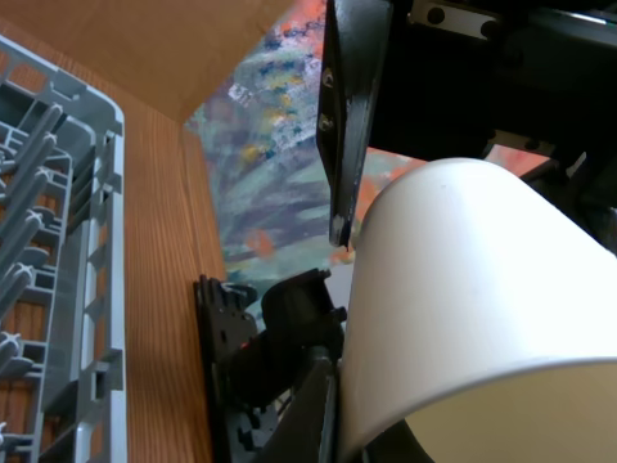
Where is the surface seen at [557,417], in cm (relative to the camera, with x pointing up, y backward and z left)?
(-4.6, -9.7, -6.1)

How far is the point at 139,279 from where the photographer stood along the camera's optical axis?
1.564 ft

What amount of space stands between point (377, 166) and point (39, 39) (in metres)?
0.674

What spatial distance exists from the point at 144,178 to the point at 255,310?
245mm

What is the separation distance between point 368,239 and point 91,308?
0.278 m

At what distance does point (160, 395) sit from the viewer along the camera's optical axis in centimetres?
39.9

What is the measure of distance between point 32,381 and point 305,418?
333 millimetres

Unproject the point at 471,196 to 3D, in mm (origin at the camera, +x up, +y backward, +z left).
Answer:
(9, -99, -40)

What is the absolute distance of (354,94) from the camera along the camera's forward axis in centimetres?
12.6

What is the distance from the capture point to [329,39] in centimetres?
14.0

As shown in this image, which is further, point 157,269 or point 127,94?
point 127,94

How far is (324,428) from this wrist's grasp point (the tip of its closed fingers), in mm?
30

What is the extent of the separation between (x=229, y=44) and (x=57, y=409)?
607 millimetres

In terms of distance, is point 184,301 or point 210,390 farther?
point 184,301

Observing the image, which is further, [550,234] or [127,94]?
[127,94]

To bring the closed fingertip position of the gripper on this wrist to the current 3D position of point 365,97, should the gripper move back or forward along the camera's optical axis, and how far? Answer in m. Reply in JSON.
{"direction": "forward", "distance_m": 0.031}

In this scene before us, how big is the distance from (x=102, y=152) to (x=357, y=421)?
463 mm

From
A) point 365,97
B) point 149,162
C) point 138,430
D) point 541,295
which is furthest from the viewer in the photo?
point 149,162

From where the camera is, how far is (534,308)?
6.1 cm

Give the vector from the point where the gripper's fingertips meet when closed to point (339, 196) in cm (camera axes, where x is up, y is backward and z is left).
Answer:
(4.4, -2.7, -0.2)

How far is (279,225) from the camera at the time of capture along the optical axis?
3.516ft

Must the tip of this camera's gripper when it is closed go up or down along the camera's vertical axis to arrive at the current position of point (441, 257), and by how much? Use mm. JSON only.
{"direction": "up", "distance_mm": 29}

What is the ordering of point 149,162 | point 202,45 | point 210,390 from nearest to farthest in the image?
point 210,390 → point 149,162 → point 202,45

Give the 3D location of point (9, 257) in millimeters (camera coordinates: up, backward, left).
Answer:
(-20, -338, 228)

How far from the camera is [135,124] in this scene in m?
0.689

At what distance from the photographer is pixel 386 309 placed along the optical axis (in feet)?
0.261

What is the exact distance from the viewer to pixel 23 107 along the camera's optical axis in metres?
0.463
